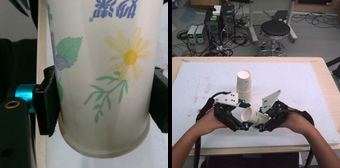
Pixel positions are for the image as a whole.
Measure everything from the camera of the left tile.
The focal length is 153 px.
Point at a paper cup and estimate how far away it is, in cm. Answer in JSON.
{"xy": [102, 73], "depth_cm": 7.2}
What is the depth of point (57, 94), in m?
0.094
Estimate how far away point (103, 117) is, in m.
0.080
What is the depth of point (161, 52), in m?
0.227
